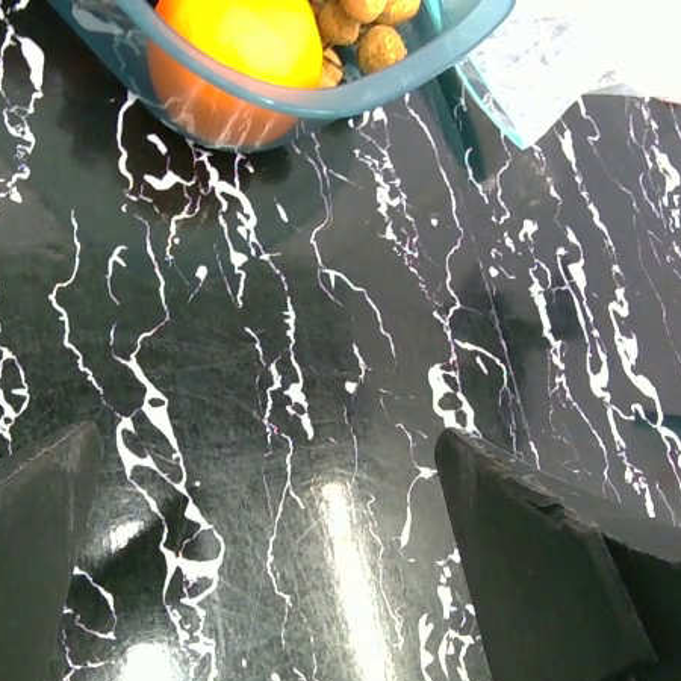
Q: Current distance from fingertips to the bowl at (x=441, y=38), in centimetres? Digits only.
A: 22.8
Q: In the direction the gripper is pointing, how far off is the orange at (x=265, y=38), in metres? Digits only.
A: 0.173
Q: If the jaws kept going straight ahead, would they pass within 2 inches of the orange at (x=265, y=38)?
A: yes
